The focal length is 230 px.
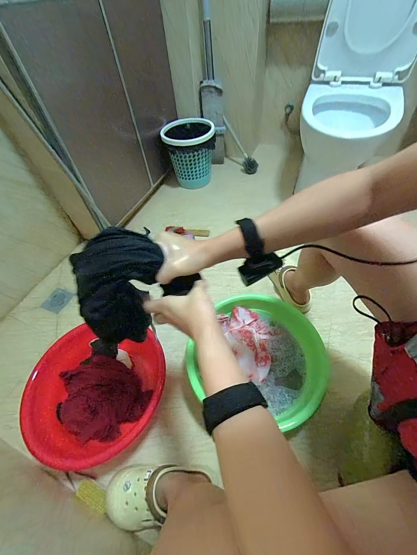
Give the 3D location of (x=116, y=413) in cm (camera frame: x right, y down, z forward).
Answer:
(-25.6, 38.0, 65.3)

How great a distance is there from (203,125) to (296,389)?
1.270m

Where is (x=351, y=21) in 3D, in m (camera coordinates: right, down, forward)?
(0.510, -0.918, 0.838)

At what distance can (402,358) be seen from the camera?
31.0 centimetres

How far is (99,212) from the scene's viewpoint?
88.9 cm

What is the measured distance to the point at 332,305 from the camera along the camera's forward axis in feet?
2.704

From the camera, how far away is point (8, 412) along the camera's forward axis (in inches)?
27.20

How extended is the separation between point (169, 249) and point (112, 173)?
96.6 centimetres

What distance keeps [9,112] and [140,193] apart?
0.628 metres

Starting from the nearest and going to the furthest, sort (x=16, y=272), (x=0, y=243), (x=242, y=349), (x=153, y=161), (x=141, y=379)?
(x=242, y=349) → (x=141, y=379) → (x=0, y=243) → (x=16, y=272) → (x=153, y=161)

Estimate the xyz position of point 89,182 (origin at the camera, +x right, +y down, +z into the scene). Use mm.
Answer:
(-571, -453, 1119)

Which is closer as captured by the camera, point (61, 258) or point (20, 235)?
point (20, 235)

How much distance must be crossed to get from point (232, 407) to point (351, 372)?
65.3 centimetres

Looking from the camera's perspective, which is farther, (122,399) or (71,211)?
(71,211)

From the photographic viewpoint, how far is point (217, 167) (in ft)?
4.406

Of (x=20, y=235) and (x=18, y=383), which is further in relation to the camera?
(x=20, y=235)

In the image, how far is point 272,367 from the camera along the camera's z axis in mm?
664

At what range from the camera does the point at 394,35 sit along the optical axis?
0.836 meters

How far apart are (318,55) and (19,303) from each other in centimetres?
151.4

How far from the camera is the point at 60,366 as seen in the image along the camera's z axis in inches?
26.79

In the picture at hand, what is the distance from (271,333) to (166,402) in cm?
37.4

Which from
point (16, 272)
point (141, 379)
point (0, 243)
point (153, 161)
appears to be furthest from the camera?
point (153, 161)

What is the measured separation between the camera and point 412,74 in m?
0.886
